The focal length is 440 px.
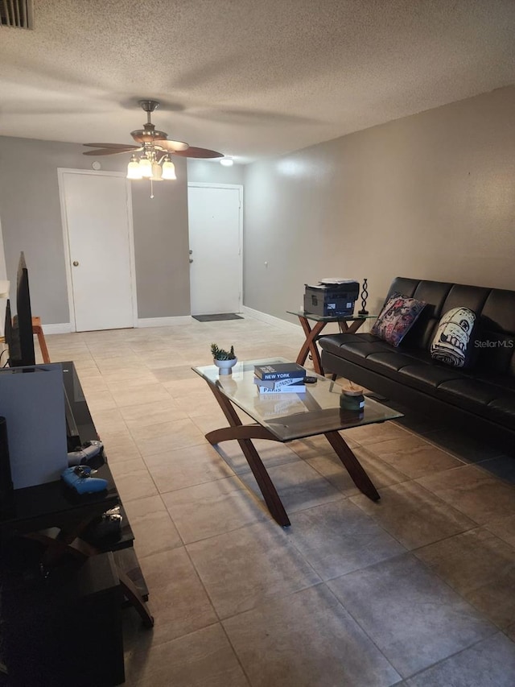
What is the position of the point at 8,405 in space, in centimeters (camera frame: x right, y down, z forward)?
(-62, 15, 110)

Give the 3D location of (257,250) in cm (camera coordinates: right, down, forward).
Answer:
(1, -137, 658)

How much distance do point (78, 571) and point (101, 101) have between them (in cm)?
350

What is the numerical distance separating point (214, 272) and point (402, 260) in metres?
3.58

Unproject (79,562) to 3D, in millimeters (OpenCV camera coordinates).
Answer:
(-505, 621, 1257)

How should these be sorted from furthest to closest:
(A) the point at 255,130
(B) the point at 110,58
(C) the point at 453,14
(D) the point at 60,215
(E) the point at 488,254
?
(D) the point at 60,215 → (A) the point at 255,130 → (E) the point at 488,254 → (B) the point at 110,58 → (C) the point at 453,14

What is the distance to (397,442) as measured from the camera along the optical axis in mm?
2838

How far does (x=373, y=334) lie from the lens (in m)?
3.71

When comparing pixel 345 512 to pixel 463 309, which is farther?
pixel 463 309

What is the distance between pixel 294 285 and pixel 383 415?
3.79 m

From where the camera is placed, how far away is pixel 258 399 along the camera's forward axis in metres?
2.33

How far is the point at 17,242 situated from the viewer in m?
5.27

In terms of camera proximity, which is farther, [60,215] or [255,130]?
[60,215]

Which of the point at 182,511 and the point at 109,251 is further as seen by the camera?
the point at 109,251

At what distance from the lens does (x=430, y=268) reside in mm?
3762

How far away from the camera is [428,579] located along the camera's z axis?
1690 mm

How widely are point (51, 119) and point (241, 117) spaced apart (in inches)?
70.9

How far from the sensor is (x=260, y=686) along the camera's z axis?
50.6 inches

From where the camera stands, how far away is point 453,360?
283cm

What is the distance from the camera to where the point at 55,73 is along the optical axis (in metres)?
2.90

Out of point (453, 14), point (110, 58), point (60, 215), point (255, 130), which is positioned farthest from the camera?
point (60, 215)

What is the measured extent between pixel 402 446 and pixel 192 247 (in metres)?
4.90

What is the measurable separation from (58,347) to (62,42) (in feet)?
10.8
